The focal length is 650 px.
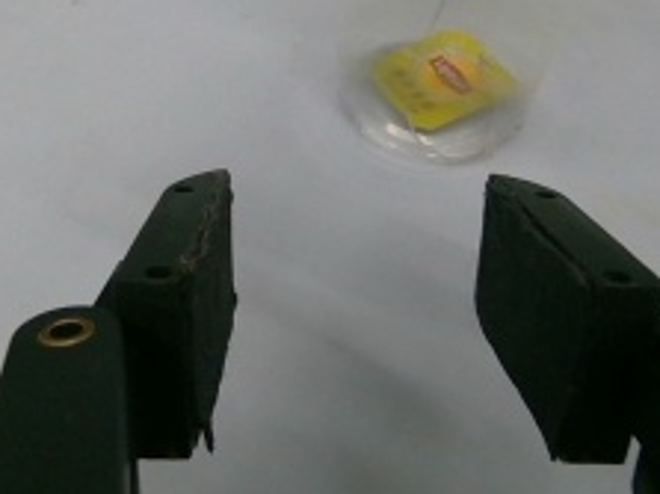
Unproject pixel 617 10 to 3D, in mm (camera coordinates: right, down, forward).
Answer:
(87, -72, 194)

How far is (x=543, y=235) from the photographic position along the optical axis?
0.270ft

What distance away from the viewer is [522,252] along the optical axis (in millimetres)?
86

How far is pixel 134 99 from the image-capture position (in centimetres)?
16.8

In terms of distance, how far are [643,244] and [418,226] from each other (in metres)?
0.05

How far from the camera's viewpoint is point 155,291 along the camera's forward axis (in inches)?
2.72

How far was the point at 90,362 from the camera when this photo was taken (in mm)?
61

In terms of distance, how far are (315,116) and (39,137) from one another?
0.232 feet

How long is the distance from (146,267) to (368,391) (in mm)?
65

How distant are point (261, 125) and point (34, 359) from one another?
0.11 m

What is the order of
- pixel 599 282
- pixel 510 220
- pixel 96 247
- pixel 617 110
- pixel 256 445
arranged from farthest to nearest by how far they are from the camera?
pixel 617 110, pixel 96 247, pixel 256 445, pixel 510 220, pixel 599 282

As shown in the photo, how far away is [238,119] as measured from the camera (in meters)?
0.17

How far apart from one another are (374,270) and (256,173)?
0.04 meters

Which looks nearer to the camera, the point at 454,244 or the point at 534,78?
the point at 454,244

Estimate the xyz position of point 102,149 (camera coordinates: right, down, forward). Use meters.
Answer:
(-0.057, -0.025, 0.158)

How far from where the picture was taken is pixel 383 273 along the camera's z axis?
140mm

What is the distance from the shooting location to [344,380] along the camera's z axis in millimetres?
126

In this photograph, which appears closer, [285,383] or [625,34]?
[285,383]

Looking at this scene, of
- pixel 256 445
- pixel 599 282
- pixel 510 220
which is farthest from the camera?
pixel 256 445

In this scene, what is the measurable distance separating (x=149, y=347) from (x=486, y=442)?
0.240ft

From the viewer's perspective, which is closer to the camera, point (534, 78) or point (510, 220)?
point (510, 220)

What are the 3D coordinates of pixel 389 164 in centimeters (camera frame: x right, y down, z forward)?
(1.4, -2.0, 15.7)

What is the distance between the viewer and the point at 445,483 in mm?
117
